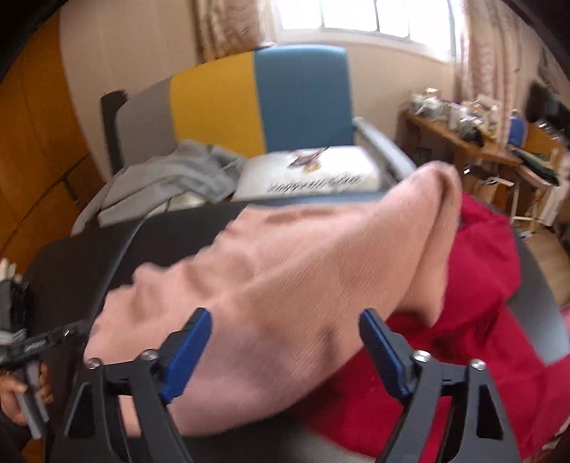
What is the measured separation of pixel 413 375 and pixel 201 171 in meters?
0.794

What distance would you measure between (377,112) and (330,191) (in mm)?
744

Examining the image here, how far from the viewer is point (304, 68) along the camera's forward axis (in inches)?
24.60

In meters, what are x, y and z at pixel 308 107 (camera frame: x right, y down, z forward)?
(0.093, -0.547, 0.711)

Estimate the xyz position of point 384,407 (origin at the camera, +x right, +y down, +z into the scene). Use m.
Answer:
(0.087, 0.138, 0.139)

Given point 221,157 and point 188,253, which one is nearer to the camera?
point 188,253

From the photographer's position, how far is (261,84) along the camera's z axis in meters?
0.661

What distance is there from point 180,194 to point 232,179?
0.200 m

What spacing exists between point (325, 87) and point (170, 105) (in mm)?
642

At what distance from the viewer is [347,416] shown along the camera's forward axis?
5.68 inches

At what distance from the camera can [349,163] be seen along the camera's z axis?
0.619m

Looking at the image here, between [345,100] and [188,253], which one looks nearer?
[188,253]

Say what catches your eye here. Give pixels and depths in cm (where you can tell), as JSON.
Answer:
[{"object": "red garment", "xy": [480, 278]}, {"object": "printed design", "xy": [312, 166], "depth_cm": 62.5}, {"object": "grey garment", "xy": [167, 181], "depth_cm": 65.6}, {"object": "cluttered wooden desk", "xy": [459, 142]}, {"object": "pink knit garment", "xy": [285, 270]}, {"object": "curtained window", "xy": [374, 17]}]

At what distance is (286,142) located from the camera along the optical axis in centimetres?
79.5

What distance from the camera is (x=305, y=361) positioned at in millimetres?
133

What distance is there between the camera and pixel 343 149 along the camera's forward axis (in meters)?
0.683

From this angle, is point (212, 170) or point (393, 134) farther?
point (393, 134)

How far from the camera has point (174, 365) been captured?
0.210 ft
